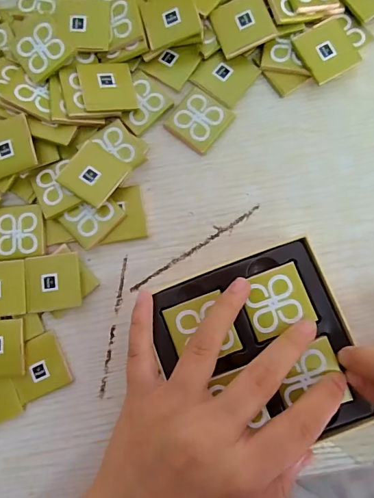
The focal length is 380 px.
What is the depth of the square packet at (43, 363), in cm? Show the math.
Opposite edges: (13, 382), (65, 357)
Real size ≈ 3.7 cm
Size in pixels = sqrt((65 - 13)^2 + (382 - 357)^2) = 58 px
Depth = focal length * real size / size in pixels = 380 * 3.7 / 58 = 24.2 cm
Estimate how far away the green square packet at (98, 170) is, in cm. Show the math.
Opposite edges: (71, 158), (115, 189)
Real size ≈ 3.6 cm
Size in pixels = sqrt((115 - 71)^2 + (189 - 158)^2) = 54 px
Depth = focal length * real size / size in pixels = 380 * 3.6 / 54 = 25.3 cm
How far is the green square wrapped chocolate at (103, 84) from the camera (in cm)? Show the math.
Opposite edges: (80, 86), (133, 87)
Real size ≈ 3.7 cm
Size in pixels = sqrt((133 - 80)^2 + (87 - 86)^2) = 53 px
Depth = focal length * real size / size in pixels = 380 * 3.7 / 53 = 26.5 cm
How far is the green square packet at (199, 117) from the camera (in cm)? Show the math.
Opposite edges: (215, 99), (182, 142)
Real size ≈ 3.7 cm
Size in pixels = sqrt((215 - 182)^2 + (142 - 99)^2) = 54 px
Depth = focal length * real size / size in pixels = 380 * 3.7 / 54 = 26.0 cm
